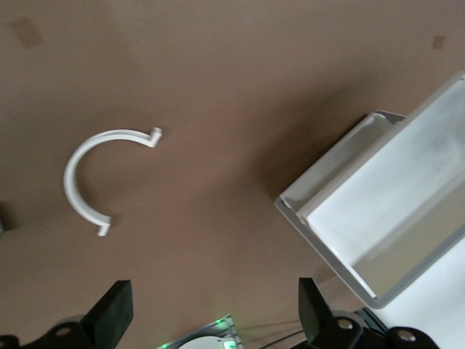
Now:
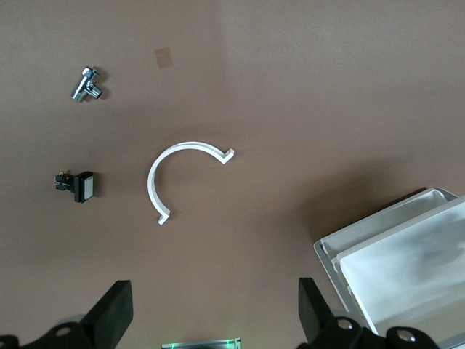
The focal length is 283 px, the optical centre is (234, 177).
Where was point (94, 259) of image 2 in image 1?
[37, 298]
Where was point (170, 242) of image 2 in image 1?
[122, 250]
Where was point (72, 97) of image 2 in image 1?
out of view
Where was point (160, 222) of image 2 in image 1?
[102, 234]
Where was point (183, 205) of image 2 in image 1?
[122, 206]
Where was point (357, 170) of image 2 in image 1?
[298, 113]
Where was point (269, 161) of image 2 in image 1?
[204, 129]
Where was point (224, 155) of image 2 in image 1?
[149, 137]
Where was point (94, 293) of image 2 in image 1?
hidden
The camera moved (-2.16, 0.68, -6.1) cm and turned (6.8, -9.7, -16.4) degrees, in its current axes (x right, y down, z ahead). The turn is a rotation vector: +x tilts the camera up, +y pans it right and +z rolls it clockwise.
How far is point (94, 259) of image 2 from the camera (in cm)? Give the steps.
In image 1: (37, 298)
Lens distortion: small
Without the rotation = (37, 298) rotated by (-6.8, 9.7, 16.4) degrees = (66, 272)
Parallax in x = 66 - 94 = -28 px
Pixels from centre = 66 - 234 = -168 px
Depth = (focal length × move right - pixels from centre × move ahead) / parallax = (283 × (-2.16) - (-168) × (-6.1)) / (-28) = (-611.28 - 1024.8) / (-28) = -1636.08 / (-28) = 58.4 cm
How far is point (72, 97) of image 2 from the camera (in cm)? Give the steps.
In image 1: out of view, so can't triangulate
Depth ≈ 46.7 cm
